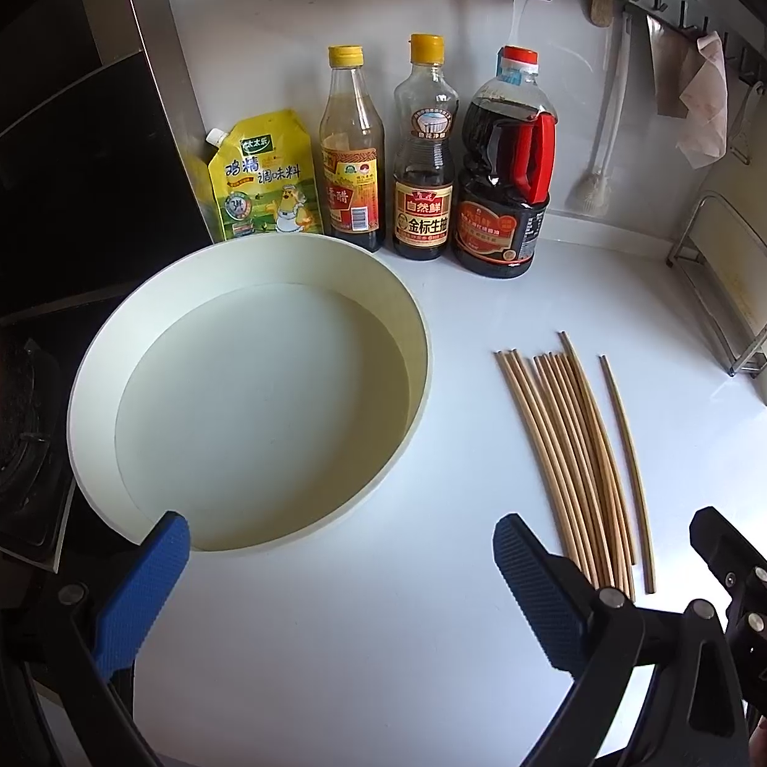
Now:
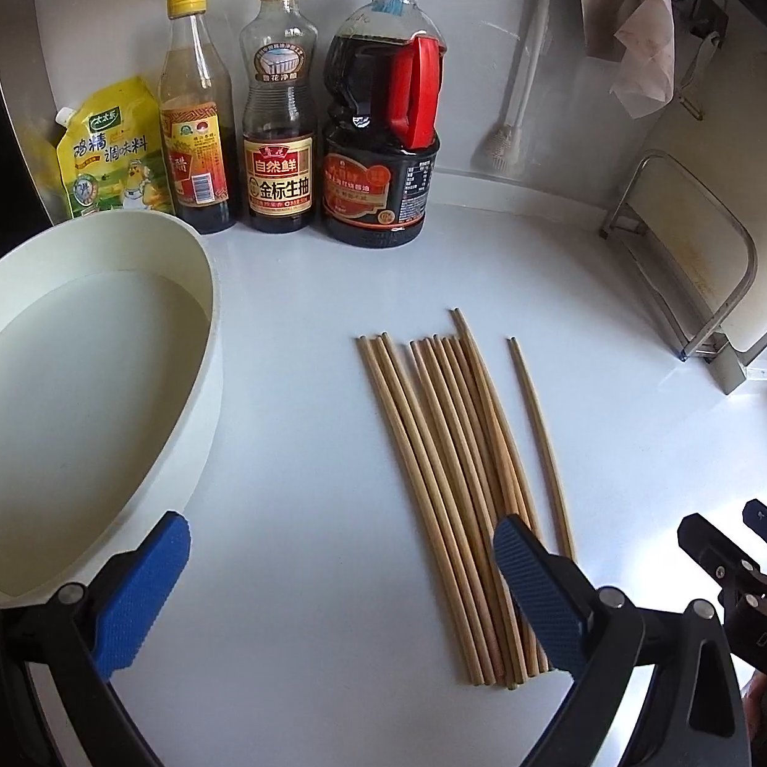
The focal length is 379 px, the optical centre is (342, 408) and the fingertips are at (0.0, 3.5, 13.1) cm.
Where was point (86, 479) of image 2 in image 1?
[298, 457]
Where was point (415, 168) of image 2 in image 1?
[533, 218]
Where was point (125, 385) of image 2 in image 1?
[323, 381]
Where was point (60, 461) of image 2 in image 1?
[267, 441]
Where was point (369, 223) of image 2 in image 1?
[494, 258]
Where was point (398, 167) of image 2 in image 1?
[520, 217]
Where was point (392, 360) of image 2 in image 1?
[523, 371]
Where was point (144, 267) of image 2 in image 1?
[318, 283]
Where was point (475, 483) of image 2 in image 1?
[586, 474]
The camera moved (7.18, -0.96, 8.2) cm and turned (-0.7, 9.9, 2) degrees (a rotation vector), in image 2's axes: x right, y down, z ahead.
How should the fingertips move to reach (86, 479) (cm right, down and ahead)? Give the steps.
In image 1: (298, 457)
Lens distortion: too large to triangulate
Depth ≈ 18.4 cm
Right of the camera ≈ -15.1 cm
Down from the camera ≈ 4.2 cm
From the fingertips = (right, down, depth) − fingertips = (-15.1, 4.2, 18.4) − (0.0, 3.5, 13.1) = (-15.1, 0.7, 5.3) cm
Between the fingers? no
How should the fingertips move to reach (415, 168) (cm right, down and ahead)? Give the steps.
In image 1: (533, 218)
Lens distortion: too large to triangulate
Depth ≈ 25.6 cm
Right of the camera ≈ 5.8 cm
Down from the camera ≈ -19.2 cm
From the fingertips = (right, down, depth) − fingertips = (5.8, -19.2, 25.6) − (0.0, 3.5, 13.1) = (5.8, -22.7, 12.5) cm
Between the fingers? no
